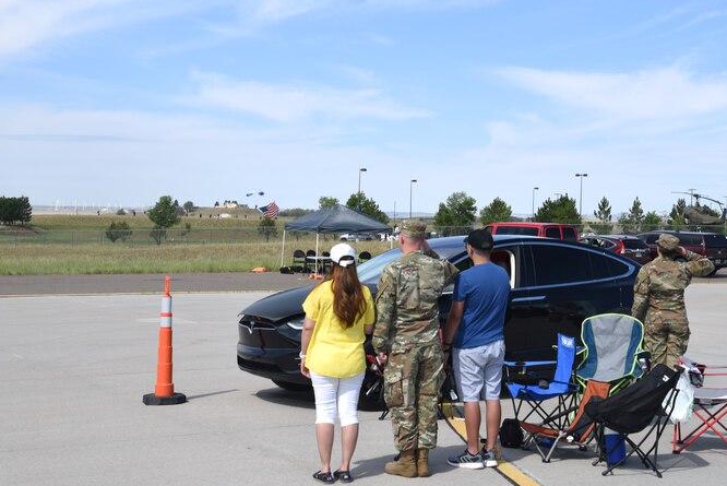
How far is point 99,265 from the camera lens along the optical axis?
33872 mm

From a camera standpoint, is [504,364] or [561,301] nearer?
[504,364]

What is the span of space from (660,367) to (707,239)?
3166 centimetres

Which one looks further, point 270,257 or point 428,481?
point 270,257

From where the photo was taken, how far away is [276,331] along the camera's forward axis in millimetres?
8751

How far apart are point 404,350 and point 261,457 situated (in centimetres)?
154

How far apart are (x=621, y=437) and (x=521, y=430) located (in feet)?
3.11

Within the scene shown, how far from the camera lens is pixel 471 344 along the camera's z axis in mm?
6684

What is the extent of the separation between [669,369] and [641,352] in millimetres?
771

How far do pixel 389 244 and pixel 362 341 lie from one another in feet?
167

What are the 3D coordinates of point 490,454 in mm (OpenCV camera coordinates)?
(944, 1573, 6912)

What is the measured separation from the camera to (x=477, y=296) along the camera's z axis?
6647mm

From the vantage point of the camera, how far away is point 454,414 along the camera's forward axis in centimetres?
876

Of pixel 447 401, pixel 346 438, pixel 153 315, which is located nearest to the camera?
pixel 346 438

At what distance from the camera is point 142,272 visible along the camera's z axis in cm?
3291

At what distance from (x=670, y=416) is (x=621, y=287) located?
3710mm

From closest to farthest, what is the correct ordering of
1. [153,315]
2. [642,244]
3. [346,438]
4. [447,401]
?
1. [346,438]
2. [447,401]
3. [153,315]
4. [642,244]

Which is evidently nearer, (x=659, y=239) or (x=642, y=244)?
(x=659, y=239)

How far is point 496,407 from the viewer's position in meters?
6.74

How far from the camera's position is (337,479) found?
639cm

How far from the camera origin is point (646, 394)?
21.9 ft

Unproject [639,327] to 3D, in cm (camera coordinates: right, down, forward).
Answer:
(229, 70, 775)

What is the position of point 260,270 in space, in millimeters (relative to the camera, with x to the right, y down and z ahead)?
(-3817, 1010, 34227)
